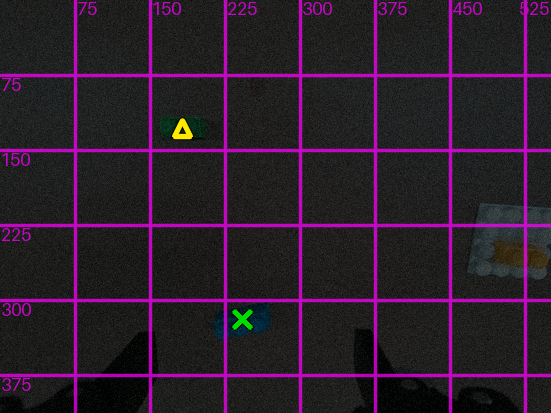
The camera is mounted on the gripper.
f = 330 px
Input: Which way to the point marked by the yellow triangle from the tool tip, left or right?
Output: Left
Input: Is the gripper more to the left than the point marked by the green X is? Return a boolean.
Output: False
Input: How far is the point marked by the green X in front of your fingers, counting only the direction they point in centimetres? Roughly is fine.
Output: Approx. 40 centimetres
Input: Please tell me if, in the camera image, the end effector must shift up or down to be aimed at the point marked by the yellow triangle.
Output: Up
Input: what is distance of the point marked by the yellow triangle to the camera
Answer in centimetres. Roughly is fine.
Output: Approx. 51 centimetres
